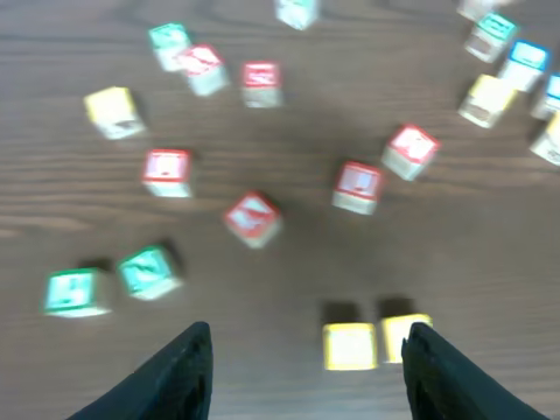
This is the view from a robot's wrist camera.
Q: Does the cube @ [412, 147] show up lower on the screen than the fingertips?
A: No.
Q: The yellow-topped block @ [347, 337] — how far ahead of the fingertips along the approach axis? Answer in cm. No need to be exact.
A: 13
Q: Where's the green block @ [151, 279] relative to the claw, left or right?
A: left
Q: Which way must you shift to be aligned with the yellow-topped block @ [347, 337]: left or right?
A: right
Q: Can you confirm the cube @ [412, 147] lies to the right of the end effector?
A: Yes.
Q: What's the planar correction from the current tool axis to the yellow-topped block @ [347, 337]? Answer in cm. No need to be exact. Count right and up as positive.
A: (3, -12)
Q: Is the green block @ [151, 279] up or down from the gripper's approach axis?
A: down
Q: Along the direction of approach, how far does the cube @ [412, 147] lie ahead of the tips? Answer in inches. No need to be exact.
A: 9
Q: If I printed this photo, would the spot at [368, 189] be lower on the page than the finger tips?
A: No.
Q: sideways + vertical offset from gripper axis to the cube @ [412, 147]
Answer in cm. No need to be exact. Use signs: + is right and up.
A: (9, -2)
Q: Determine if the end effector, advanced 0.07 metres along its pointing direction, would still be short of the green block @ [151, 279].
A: Yes.
